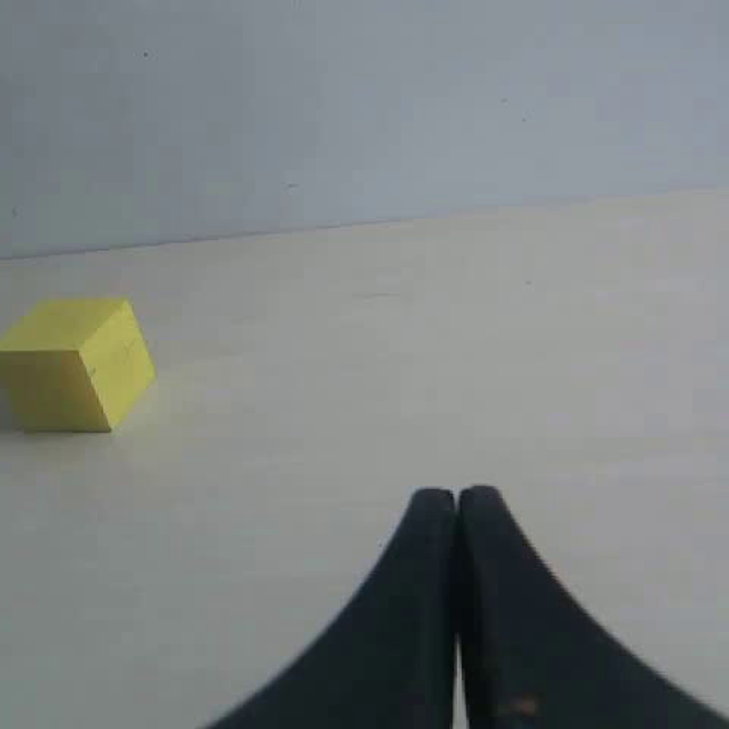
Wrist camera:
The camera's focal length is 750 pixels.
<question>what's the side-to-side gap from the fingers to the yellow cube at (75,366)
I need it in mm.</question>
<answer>209 millimetres to the left</answer>
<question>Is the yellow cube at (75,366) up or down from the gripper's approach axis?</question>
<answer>down</answer>
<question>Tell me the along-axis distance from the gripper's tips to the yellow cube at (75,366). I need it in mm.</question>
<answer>297 millimetres</answer>
